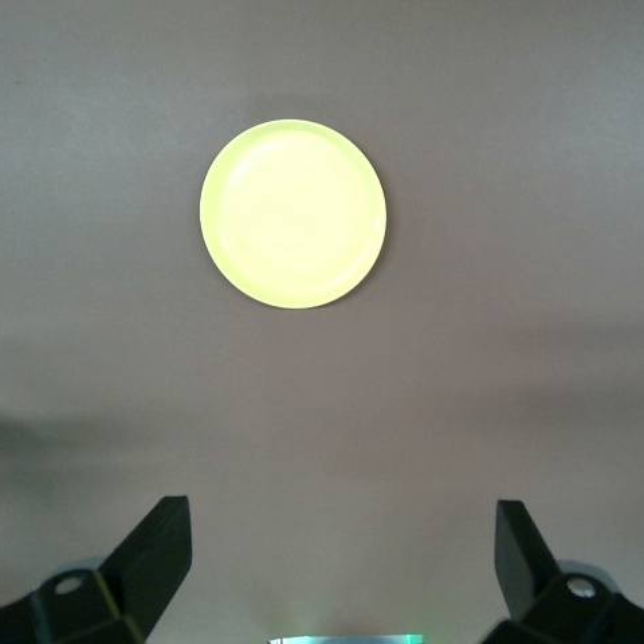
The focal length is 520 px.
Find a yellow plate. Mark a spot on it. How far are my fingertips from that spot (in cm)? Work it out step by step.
Where the fingertips would meet: at (348, 513), depth: about 16.4 cm
Yellow plate: at (295, 213), depth: about 53.1 cm
Ahead = object depth - fingertip depth = 53.1 - 16.4 = 36.7 cm
Right of the fingertips: about -7.8 cm
Down from the fingertips: about -17.2 cm
Straight-line distance = sqrt(ahead^2 + right^2 + down^2) = sqrt(36.7^2 + (-7.8)^2 + (-17.2)^2) = 41.3 cm
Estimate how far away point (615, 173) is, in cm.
53.2
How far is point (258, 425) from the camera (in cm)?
58.5
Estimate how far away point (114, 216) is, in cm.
53.2
